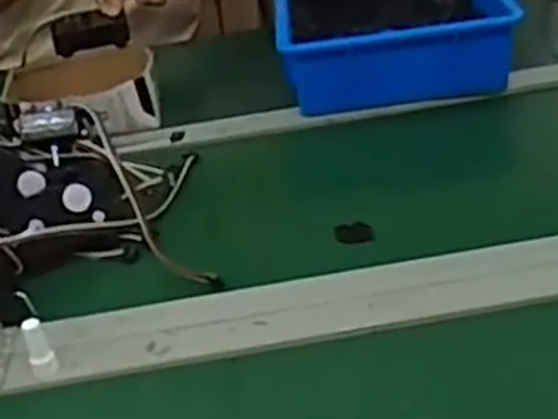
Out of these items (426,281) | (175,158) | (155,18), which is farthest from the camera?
(155,18)

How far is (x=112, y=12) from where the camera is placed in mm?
1257

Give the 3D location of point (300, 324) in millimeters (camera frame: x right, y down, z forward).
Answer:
(18, 94, 751)

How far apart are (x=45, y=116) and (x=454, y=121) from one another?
0.478m

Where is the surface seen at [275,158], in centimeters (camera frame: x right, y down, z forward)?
(-0.4, -5.9, 106.2)

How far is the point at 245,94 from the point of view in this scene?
1316 mm

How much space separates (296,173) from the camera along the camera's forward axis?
1.064m

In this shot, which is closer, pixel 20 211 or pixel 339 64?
pixel 20 211

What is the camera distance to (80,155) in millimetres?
986

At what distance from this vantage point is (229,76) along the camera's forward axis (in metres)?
1.409

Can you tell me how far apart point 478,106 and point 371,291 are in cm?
42.2

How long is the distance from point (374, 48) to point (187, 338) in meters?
0.458

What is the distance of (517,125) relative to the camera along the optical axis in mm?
1143

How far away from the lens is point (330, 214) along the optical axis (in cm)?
106.7

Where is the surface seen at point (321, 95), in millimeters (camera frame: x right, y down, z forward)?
(49, -132, 1073)

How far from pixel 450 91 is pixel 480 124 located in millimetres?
66

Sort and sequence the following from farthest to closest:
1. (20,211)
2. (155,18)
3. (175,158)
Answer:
(155,18) → (175,158) → (20,211)

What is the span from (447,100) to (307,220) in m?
0.222

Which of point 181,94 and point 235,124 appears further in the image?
point 181,94

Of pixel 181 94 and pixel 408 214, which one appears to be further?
pixel 181 94

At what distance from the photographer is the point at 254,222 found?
41.52 inches

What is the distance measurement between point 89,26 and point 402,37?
0.461 metres

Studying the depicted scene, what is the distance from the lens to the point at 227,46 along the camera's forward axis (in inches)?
61.26
